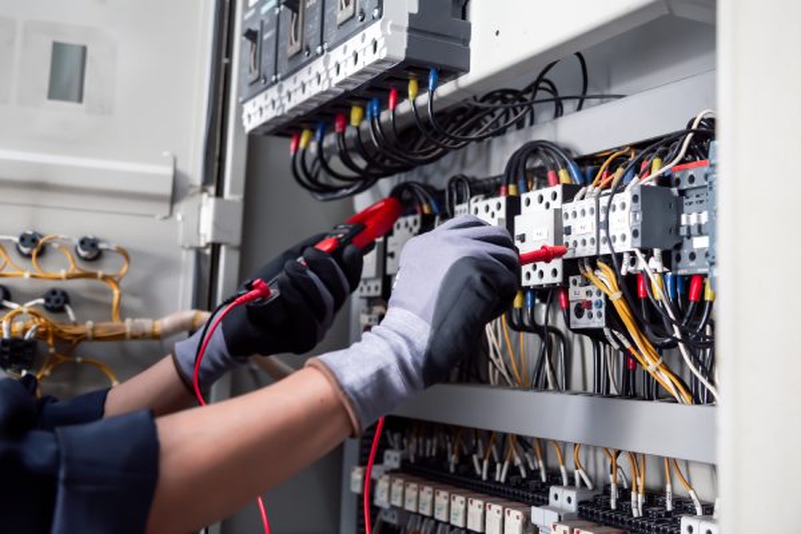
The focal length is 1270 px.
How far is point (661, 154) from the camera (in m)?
1.188
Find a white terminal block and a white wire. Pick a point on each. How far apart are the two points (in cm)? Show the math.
White terminal block: pixel (581, 227), depth ≈ 120.6 cm
White wire: pixel (676, 329), depth ≈ 114.5 cm
Difference across the image ≈ 12.1 cm
Depth difference = 120.6 − 114.5 = 6.1 cm
Distance = √(difference across the image² + depth difference²) = √(12.1² + 6.1²) = 13.6 cm
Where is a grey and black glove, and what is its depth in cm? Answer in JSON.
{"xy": [427, 318], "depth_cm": 106.3}
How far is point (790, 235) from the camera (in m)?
0.930
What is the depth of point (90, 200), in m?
1.539
